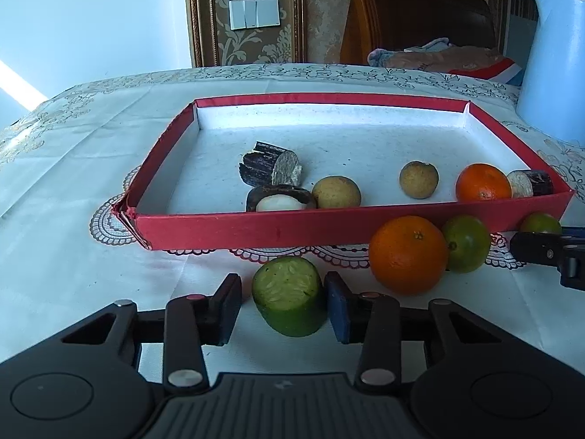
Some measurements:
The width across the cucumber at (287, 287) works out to 2.8 centimetres.
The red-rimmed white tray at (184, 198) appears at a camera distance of 23.6 centimetres.
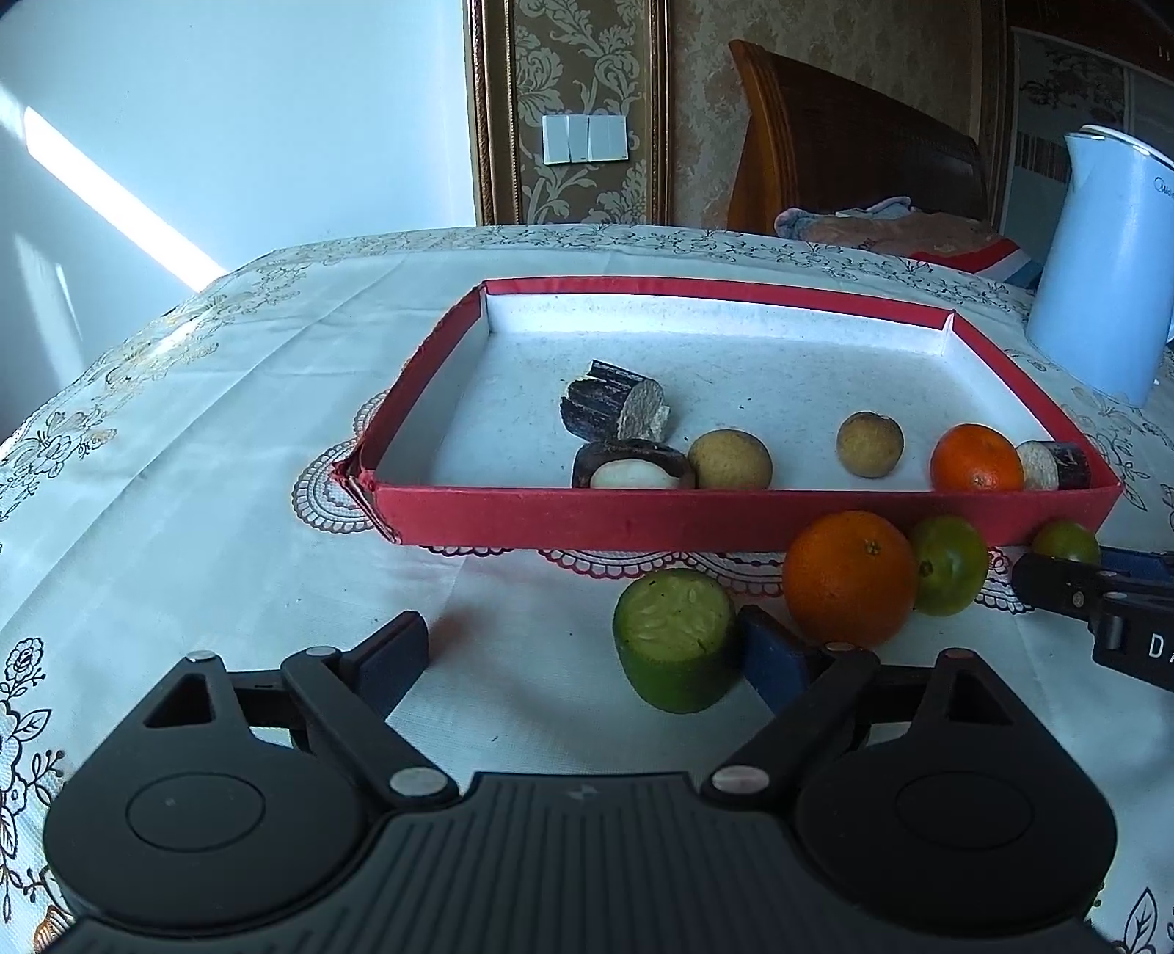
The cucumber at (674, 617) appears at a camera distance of 12.4 centimetres.
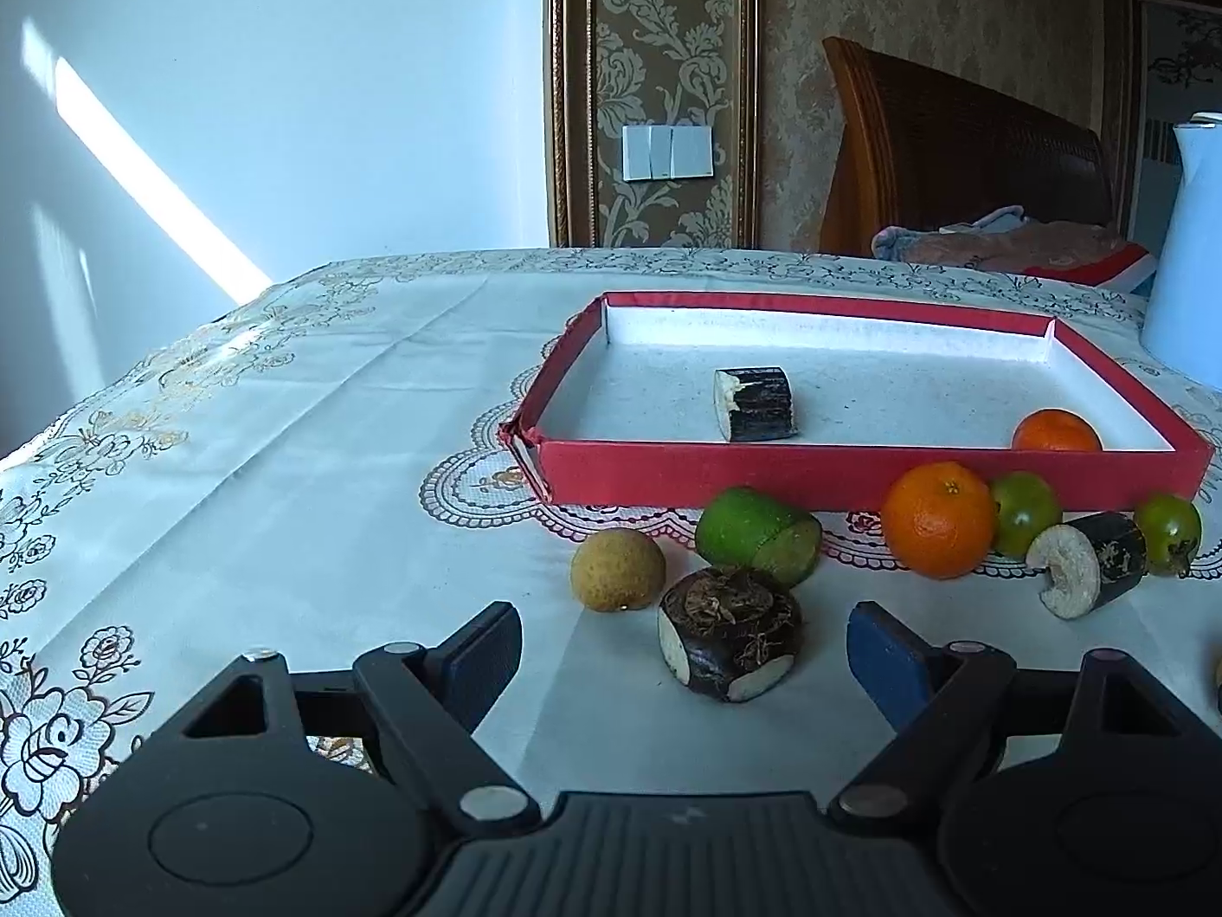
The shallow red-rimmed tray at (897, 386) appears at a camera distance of 36.0 centimetres.
